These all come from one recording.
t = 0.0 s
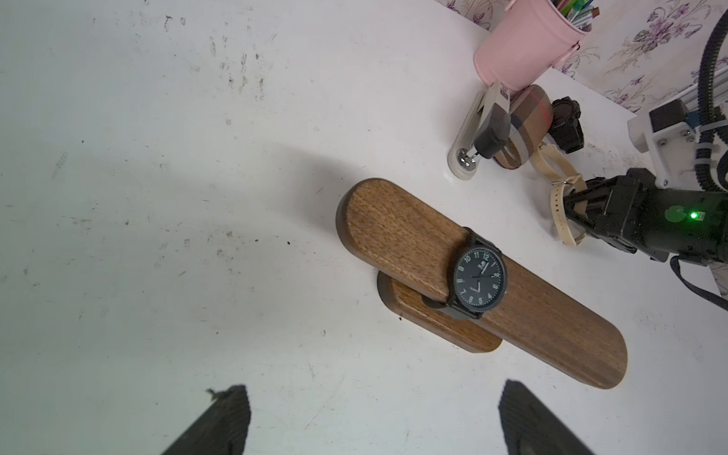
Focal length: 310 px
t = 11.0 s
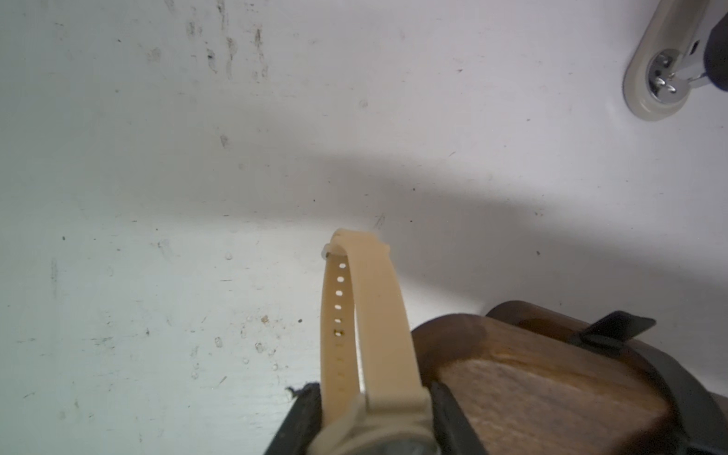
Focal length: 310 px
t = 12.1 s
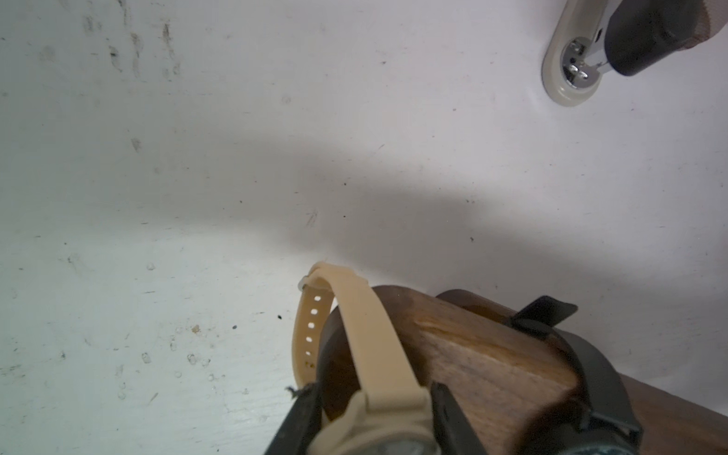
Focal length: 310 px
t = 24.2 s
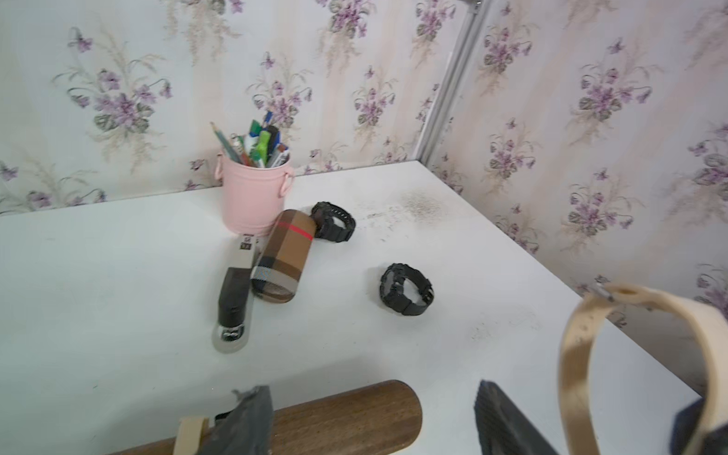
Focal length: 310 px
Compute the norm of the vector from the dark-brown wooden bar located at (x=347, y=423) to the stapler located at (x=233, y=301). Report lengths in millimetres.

approx 164 millimeters

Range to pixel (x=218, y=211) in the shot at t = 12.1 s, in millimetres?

167 millimeters or so.

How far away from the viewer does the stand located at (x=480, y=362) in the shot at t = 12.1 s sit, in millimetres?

Estimated at 99 millimeters.

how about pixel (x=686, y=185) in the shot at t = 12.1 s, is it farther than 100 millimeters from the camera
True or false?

True.

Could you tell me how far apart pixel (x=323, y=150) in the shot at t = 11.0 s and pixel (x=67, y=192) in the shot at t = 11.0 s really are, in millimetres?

About 132 millimeters apart.

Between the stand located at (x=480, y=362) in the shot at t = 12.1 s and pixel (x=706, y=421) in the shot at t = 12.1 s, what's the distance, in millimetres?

Straight line: 111 millimeters.

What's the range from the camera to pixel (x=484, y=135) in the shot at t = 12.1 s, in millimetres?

Around 184 millimeters.

